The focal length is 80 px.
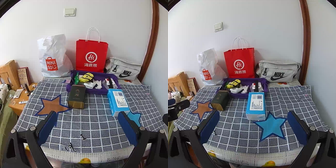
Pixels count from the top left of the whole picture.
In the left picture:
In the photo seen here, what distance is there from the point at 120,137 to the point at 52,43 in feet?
2.03

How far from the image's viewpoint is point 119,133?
288 mm

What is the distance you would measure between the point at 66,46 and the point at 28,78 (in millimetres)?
561

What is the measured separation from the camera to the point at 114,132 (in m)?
0.29

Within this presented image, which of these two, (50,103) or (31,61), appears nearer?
(50,103)

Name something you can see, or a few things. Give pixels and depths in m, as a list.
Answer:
- checked cloth [95, 124]: 0.329 m
- dark tin [77, 96]: 0.379 m
- bedside stand [20, 98]: 0.603 m
- orange star [51, 106]: 0.386 m

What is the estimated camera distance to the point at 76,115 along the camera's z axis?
36.3 cm

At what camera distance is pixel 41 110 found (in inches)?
14.13

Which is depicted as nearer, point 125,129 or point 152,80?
point 125,129

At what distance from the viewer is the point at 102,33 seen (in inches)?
21.71

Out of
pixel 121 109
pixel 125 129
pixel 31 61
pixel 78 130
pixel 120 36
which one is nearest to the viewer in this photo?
pixel 125 129

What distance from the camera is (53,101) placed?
0.42 metres

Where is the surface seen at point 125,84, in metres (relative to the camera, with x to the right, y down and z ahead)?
(0.337, 0.005, 0.586)

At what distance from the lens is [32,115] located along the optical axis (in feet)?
1.05

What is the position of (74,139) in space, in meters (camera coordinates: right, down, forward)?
(-0.042, 0.226, 0.263)

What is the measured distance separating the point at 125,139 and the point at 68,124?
10.80 inches

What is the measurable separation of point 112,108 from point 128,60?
1.879ft

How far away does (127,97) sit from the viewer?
18.61 inches
